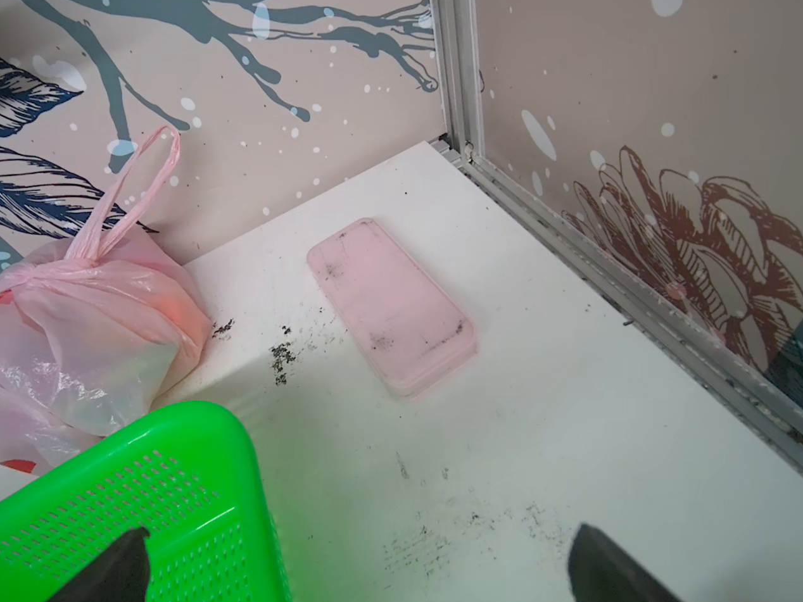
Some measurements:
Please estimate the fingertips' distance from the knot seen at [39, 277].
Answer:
From the fingertips, the distance to the knot seen at [39, 277] comes to 16.7 inches.
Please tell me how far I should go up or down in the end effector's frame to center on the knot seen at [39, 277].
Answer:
The up/down offset of the knot seen at [39, 277] from the tool axis, in gripper coordinates, is 2.6 inches down.
